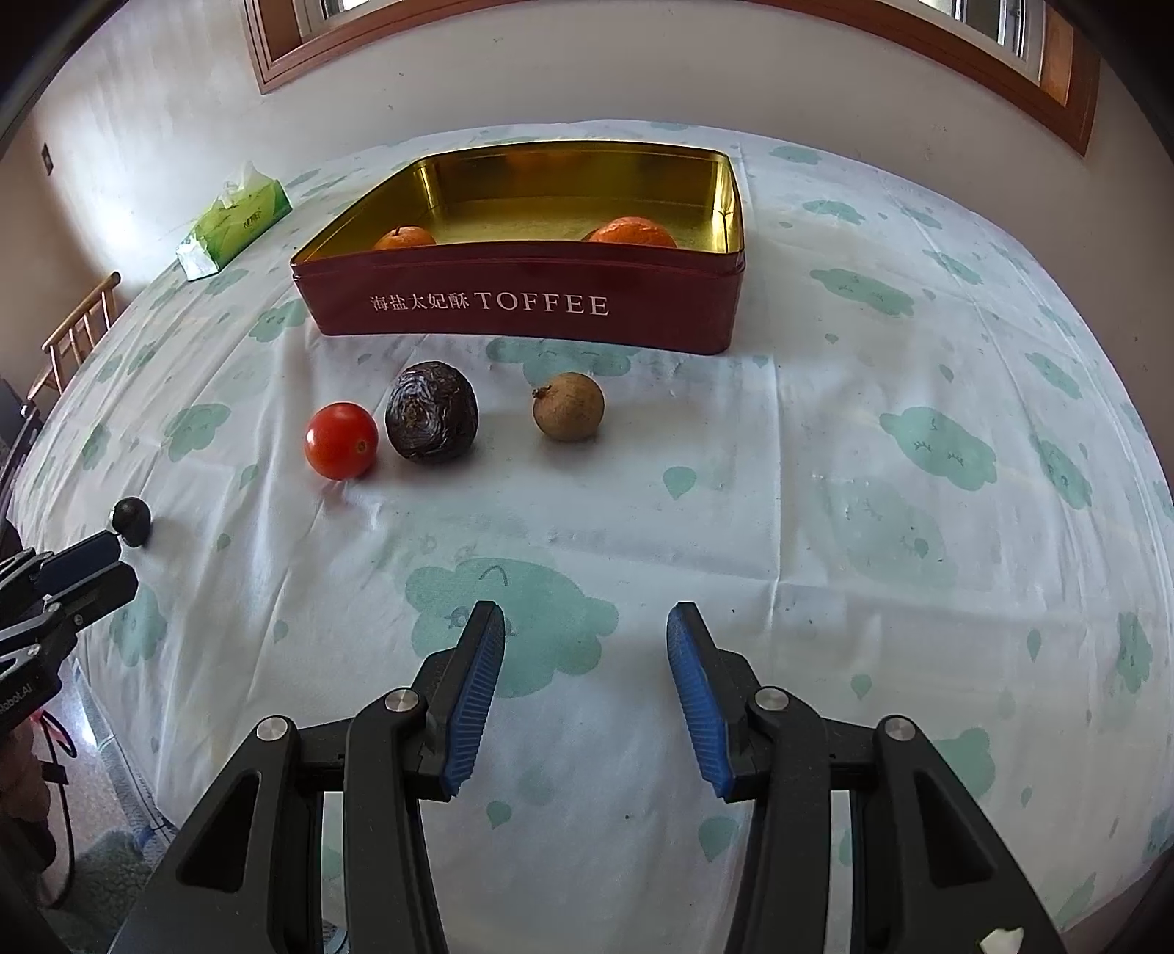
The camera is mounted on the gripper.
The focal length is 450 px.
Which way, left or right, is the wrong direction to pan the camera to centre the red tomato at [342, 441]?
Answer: Right.
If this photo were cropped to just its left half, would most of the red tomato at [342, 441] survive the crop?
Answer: Yes.
